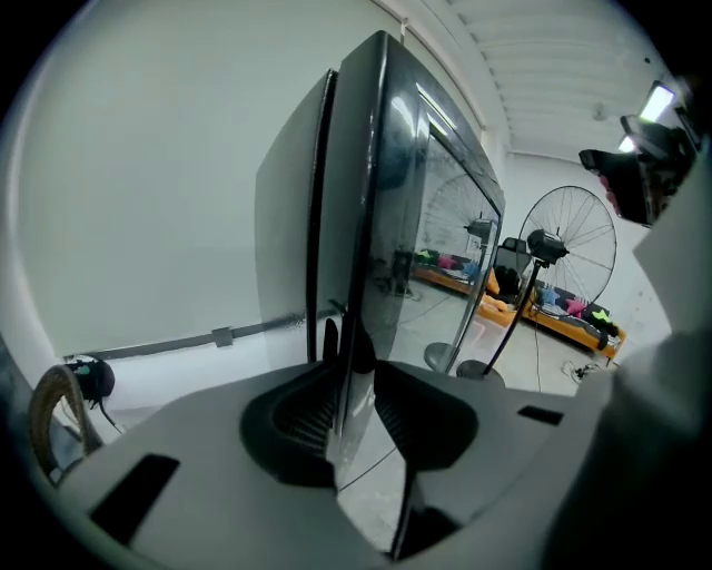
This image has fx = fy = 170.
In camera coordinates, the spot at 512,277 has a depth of 1.673 meters.
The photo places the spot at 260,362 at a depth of 0.603 meters.
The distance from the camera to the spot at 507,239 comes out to 1.715 meters.
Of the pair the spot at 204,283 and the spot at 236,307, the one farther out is the spot at 236,307.
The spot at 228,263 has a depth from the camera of 0.510 meters.
